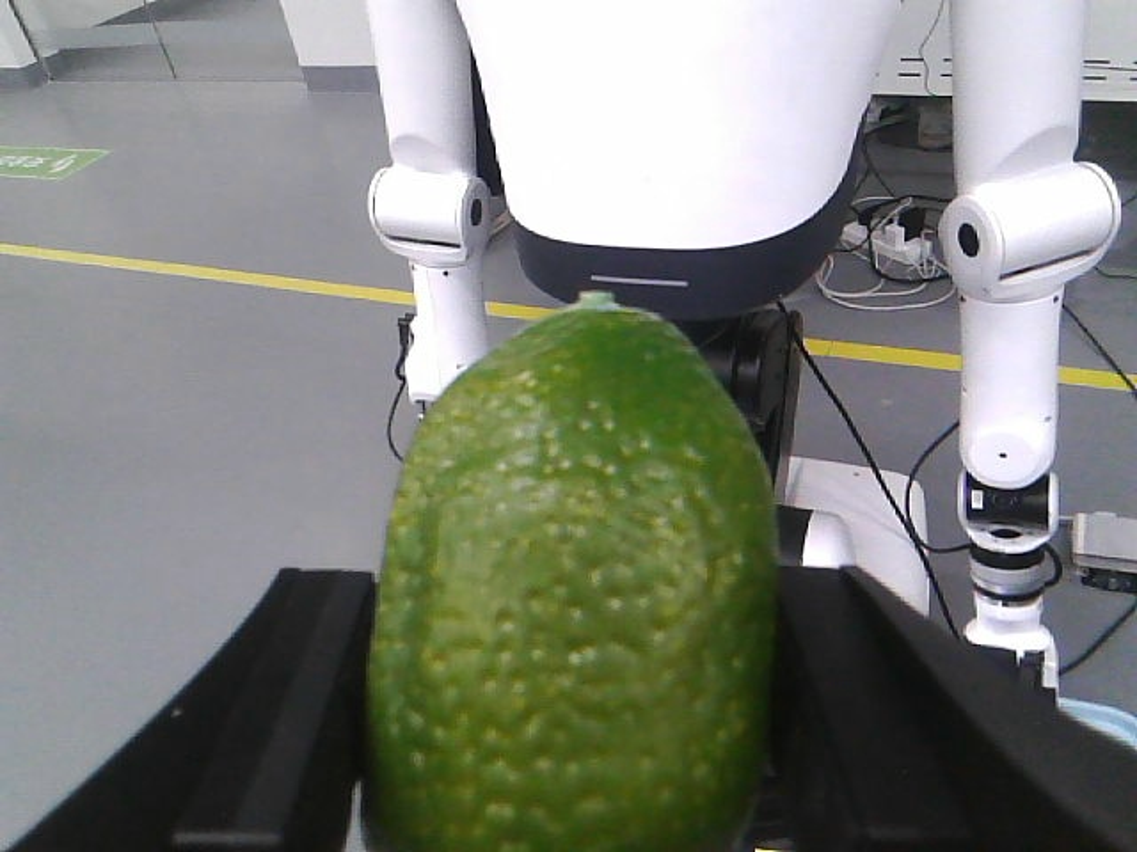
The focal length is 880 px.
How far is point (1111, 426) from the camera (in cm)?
161.1
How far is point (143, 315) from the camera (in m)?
2.55
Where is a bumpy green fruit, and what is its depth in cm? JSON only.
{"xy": [574, 646], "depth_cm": 9.8}
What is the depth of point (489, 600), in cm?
10.0
